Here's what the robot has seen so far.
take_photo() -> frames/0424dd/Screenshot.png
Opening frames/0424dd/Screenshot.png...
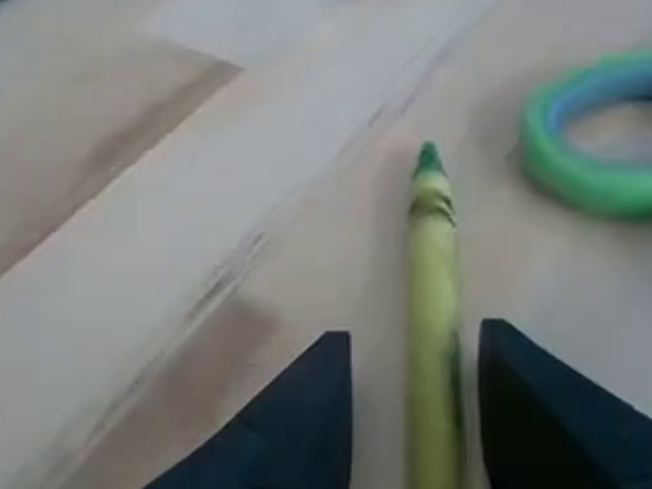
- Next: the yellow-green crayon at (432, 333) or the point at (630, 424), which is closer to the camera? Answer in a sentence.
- The point at (630, 424) is closer.
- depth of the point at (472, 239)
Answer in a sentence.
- It's 4.8 inches away.
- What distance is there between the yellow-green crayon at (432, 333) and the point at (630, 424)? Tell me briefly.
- Close to 1.6 inches.
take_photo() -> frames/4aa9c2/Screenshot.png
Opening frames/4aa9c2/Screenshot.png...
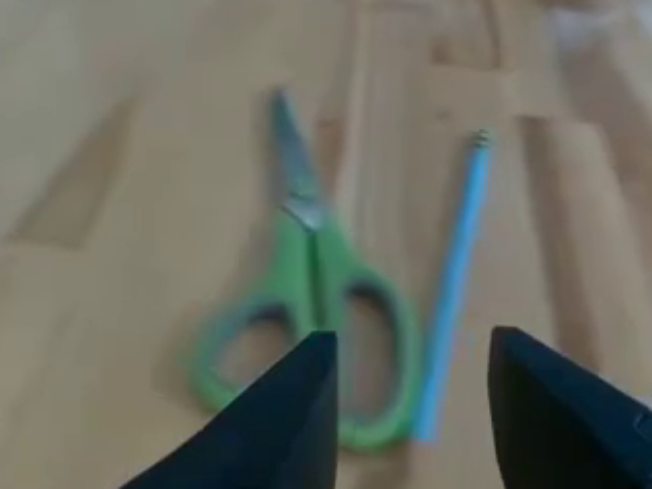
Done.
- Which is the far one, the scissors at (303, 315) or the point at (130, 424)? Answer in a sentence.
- That would be the scissors at (303, 315).
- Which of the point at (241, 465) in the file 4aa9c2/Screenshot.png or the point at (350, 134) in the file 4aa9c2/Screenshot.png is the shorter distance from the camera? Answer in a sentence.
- The point at (241, 465) in the file 4aa9c2/Screenshot.png is in front.
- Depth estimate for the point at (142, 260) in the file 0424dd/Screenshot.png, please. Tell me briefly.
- About 4.9 inches from the camera.
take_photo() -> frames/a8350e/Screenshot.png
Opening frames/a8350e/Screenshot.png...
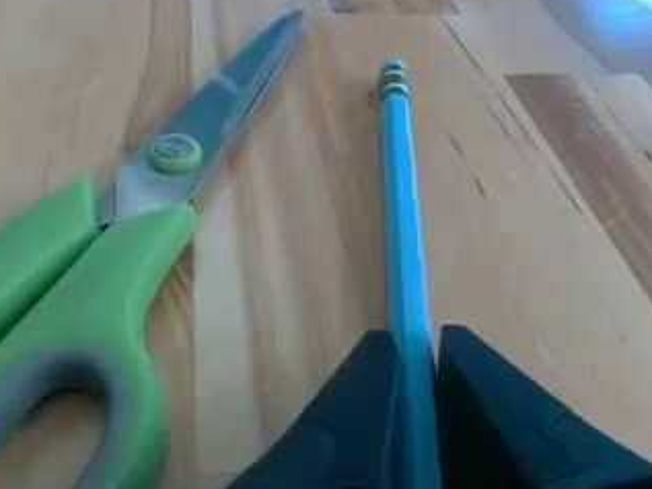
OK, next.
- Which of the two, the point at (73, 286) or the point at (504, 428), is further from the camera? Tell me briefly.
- Farther: the point at (73, 286)
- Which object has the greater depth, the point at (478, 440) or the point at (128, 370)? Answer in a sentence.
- I think the point at (128, 370).
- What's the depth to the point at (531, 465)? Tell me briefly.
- 2.4 inches.
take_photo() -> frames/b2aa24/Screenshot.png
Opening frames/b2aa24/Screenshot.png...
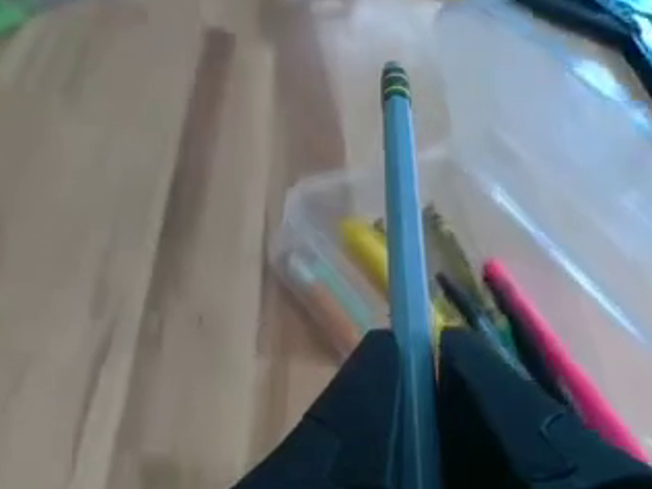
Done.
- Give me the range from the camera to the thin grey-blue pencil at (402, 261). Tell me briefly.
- Maybe 4.6 inches.
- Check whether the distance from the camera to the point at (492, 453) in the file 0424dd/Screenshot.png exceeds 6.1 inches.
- No.
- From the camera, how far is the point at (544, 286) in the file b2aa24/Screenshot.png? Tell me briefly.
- Looks like 14.0 inches.
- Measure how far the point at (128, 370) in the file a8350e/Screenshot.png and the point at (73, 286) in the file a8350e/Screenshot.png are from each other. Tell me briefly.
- Roughly 0.9 inches in a straight line.
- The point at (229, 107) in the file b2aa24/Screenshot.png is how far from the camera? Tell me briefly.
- Maybe 14.1 inches.
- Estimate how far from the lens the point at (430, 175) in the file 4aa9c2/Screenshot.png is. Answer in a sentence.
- The camera is 12.2 inches from the point at (430, 175) in the file 4aa9c2/Screenshot.png.
